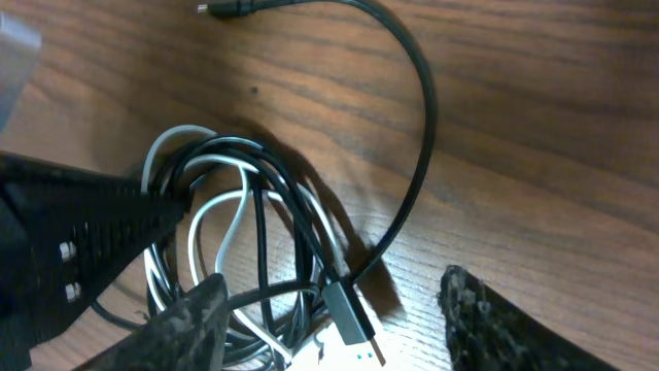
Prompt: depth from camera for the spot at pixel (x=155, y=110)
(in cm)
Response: approximately 19.7 cm

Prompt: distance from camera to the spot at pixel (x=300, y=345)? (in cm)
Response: approximately 16.3 cm

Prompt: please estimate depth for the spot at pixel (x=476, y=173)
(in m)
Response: approximately 0.140 m

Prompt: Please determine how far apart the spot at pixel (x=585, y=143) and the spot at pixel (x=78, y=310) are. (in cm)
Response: approximately 21.3 cm

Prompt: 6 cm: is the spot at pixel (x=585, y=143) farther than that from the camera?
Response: yes

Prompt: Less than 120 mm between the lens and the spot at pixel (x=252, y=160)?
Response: no

